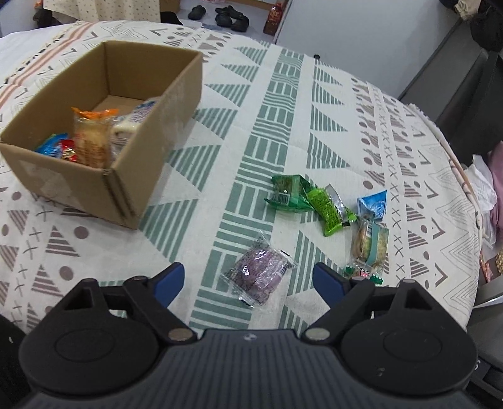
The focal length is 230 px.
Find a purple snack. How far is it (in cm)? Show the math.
Location: (260, 274)
Edge pixels: (237, 294), (277, 249)
Size in the image = √((277 − 237)² + (294 − 249)²) = 60 px
Actual size ≈ 5.7 cm
Depth = focal length × actual size / size in the image = 230 × 5.7 / 60 = 21.9 cm
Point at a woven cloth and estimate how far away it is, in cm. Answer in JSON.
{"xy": [283, 104], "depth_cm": 35.4}
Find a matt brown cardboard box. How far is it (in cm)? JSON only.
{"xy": [151, 131], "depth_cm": 17.0}
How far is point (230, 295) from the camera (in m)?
0.207
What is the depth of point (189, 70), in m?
0.203
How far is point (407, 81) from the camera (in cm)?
113.3
